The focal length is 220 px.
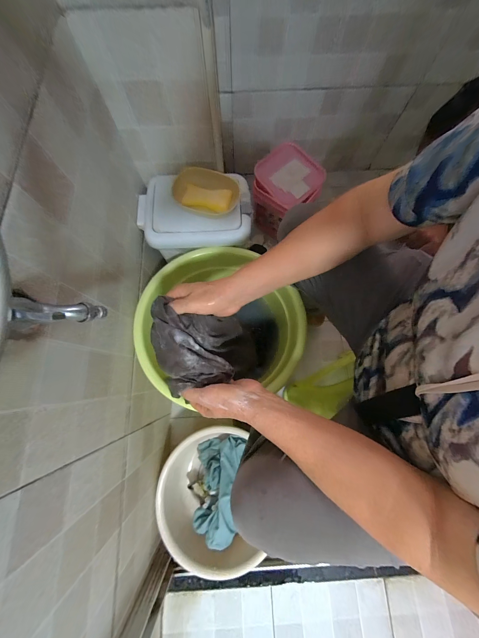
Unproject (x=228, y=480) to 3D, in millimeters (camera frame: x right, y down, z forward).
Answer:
(-29, 426, 583)

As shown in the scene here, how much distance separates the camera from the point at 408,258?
36.1 cm

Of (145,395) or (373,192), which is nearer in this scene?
(373,192)

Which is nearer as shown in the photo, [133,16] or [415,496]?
[415,496]

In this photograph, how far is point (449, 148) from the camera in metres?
0.200

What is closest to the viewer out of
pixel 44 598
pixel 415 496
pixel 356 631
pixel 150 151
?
pixel 415 496

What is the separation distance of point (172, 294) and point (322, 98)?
840mm

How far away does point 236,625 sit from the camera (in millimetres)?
560

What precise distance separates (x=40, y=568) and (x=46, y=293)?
0.989 feet

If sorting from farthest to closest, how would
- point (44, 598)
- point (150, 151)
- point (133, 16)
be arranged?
point (150, 151), point (133, 16), point (44, 598)

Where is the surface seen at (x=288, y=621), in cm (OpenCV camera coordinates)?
(12.5, 77.8, 57.0)

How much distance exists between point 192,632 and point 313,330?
84.6cm

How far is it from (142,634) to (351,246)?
2.569 ft

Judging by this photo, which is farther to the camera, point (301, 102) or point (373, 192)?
point (301, 102)

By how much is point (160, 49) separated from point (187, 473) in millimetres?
942

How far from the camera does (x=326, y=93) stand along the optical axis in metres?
0.687

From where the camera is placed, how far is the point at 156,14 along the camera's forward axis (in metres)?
0.290

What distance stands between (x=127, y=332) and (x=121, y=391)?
11.4 cm

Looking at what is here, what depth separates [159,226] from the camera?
49.8cm

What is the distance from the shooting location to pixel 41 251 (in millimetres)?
256

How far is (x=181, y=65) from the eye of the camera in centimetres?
35.9

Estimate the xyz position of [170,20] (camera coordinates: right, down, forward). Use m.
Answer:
(-0.092, -0.400, 0.296)

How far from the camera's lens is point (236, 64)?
1.965ft
